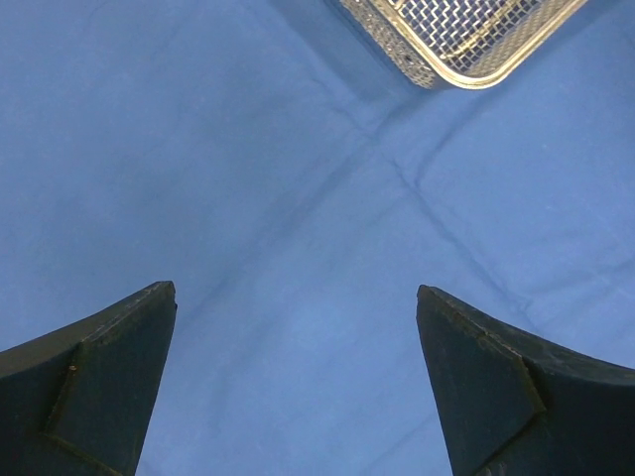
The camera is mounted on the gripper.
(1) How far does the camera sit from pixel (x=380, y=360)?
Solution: Depth: 32 centimeters.
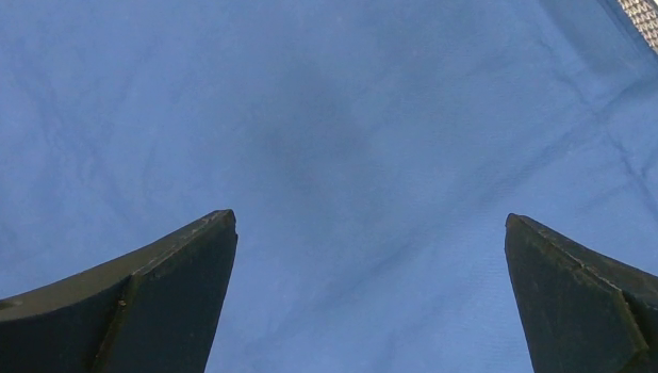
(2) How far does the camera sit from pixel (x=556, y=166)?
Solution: Depth: 27 centimeters.
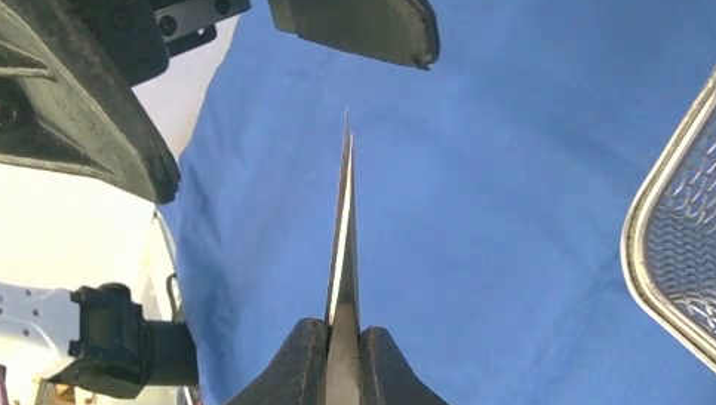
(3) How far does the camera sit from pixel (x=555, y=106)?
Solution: Depth: 31 centimeters.
